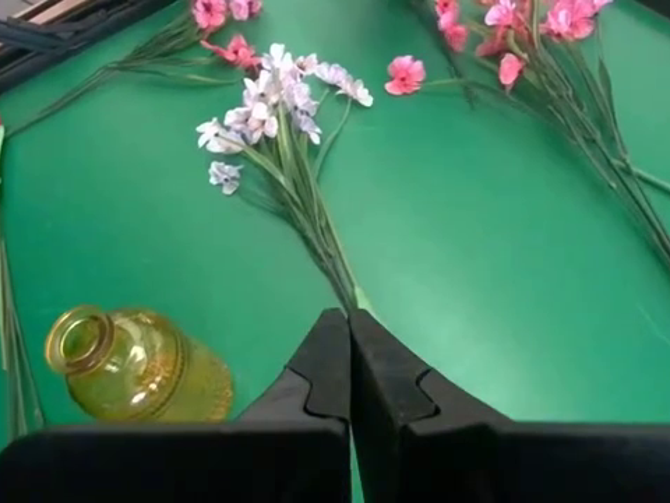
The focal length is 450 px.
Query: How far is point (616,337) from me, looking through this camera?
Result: Around 11.1 in
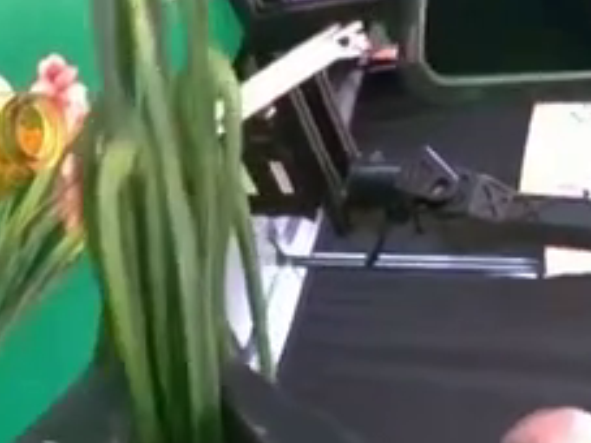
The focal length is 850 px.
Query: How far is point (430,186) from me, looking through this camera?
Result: Around 34.9 in
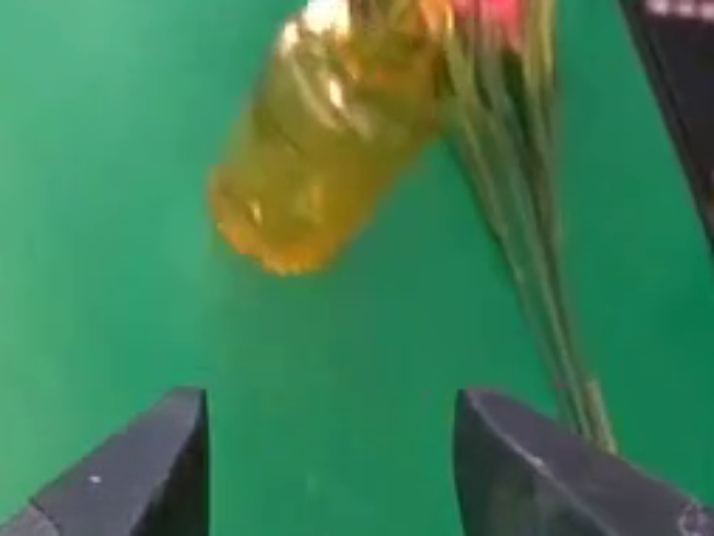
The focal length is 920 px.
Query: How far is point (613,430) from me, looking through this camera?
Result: Around 16.0 in
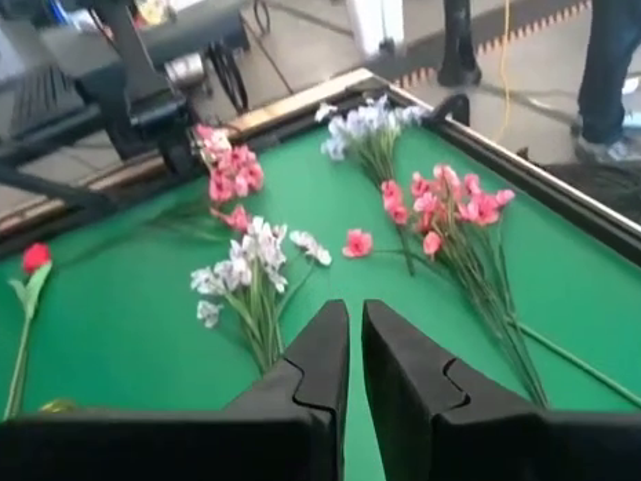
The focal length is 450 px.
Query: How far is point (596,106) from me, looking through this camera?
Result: Around 71.1 in
